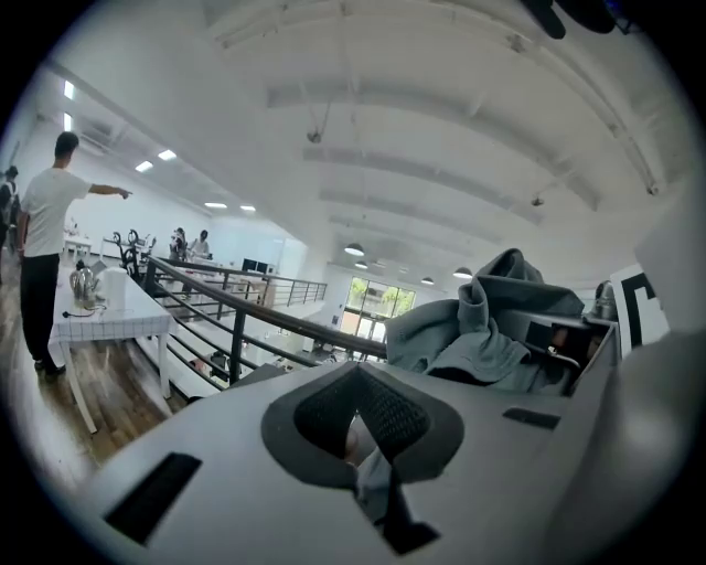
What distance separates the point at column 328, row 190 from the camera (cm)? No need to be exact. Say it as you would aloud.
Four hundred thirty-eight centimetres.

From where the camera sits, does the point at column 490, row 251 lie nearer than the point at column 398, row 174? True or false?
False.

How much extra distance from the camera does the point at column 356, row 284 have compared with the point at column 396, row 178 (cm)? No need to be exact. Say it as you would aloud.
Four hundred five centimetres.

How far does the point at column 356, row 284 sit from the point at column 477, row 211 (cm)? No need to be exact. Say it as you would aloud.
Five hundred twenty-two centimetres.

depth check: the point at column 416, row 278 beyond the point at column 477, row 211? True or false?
True.

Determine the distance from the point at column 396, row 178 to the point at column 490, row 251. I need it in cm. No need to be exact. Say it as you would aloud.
Four hundred twenty-five centimetres.

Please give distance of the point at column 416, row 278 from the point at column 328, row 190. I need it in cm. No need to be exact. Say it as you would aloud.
Five hundred centimetres.

